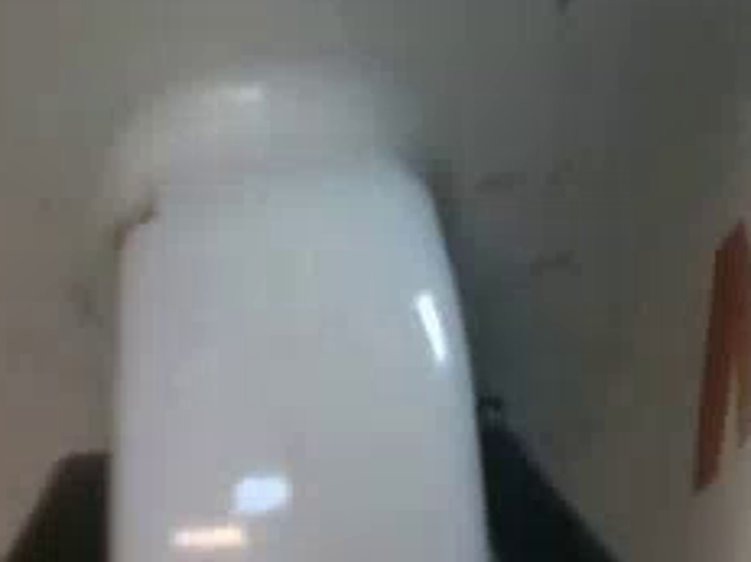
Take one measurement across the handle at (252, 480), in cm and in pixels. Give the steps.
Physical size ≈ 1.7 cm
Edges: (108, 480), (482, 480)
Apparent size = 482 − 108 = 374 px
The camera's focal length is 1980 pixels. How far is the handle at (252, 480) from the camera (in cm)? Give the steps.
Distance = focal length × physical size ÷ apparent size = 1980 × 1.7 ÷ 374 = 9.0 cm
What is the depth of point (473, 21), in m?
0.11
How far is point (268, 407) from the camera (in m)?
0.09
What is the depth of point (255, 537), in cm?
8.3
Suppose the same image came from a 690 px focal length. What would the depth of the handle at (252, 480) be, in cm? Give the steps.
Distance = focal length × physical size ÷ apparent size = 690 × 1.7 ÷ 374 = 3.1 cm
